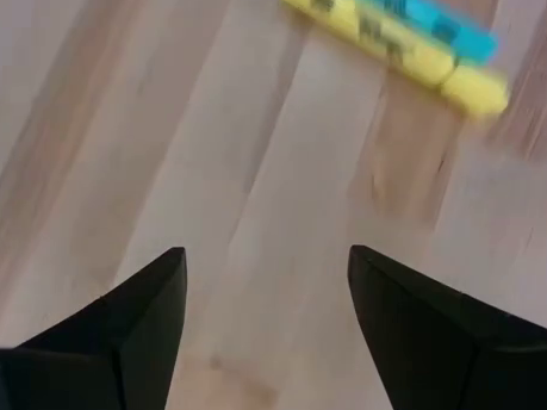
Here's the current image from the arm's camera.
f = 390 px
Tell me which of the spot at pixel (67, 325) and the spot at pixel (302, 215) sits nearer to the lens.
The spot at pixel (67, 325).

Of the two, the spot at pixel (86, 12) and the spot at pixel (199, 336), which is closest to the camera?
The spot at pixel (199, 336).

Work out how far the spot at pixel (2, 41) is from the camera's viewpoint. I need it in cm. A rough figure will do.
Approx. 20 centimeters.

Give me the range from the camera to the spot at pixel (352, 110). I need it in cm. A rough figure will do.
Approx. 20 centimeters.

Tell me the distance from the viewpoint to the spot at pixel (288, 55). I need it in cm. A rough figure will do.
Approx. 20 centimeters.

Find the real distance, not the image one, between the spot at pixel (86, 12) and the spot at pixel (67, 325). I need it in cm. A rough figure will do.
Approx. 21 centimeters.

Compute the norm of the vector from the spot at pixel (288, 55) to the spot at pixel (352, 110). I need it in cm. A rough figure will do.
Approx. 4 centimeters.

